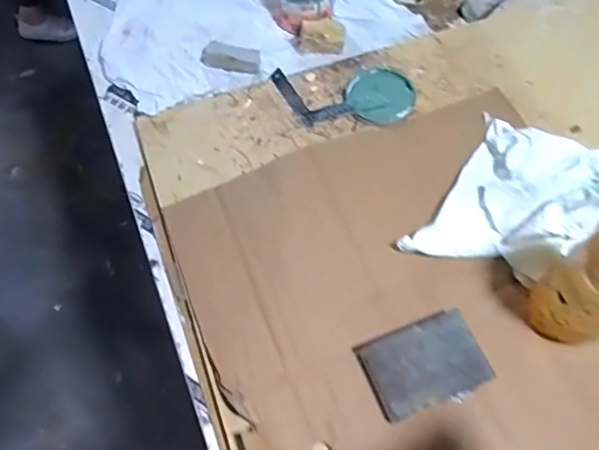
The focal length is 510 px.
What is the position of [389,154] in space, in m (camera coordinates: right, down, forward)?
(0.101, -0.080, 0.580)

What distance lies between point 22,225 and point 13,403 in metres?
0.510

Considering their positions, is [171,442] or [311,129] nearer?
[311,129]

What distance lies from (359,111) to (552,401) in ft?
1.171

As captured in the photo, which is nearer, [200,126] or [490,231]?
[490,231]

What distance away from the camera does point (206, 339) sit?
1.618 ft

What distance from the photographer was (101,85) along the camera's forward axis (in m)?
0.660

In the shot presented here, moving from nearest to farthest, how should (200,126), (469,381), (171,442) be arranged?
(469,381), (200,126), (171,442)

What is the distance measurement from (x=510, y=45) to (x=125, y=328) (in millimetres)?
1159

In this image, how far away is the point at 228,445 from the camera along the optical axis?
0.452 metres

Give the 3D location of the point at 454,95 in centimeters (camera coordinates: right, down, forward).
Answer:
(19.0, -16.0, 63.4)

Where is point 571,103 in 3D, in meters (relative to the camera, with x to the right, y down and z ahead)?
(0.329, -0.147, 0.627)

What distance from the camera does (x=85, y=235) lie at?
1473mm

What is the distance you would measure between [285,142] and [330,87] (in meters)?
0.098

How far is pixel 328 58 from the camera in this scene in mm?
678

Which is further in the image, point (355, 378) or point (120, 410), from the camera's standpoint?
point (120, 410)

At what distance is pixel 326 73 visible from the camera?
0.650 meters

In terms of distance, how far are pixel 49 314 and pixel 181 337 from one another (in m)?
1.071

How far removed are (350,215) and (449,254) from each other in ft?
0.352

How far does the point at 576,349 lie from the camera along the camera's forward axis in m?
0.479

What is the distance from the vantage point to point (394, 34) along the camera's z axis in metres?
0.697

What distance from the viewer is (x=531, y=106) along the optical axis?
0.627 meters

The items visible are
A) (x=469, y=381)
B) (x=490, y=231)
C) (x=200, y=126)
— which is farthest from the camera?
(x=200, y=126)
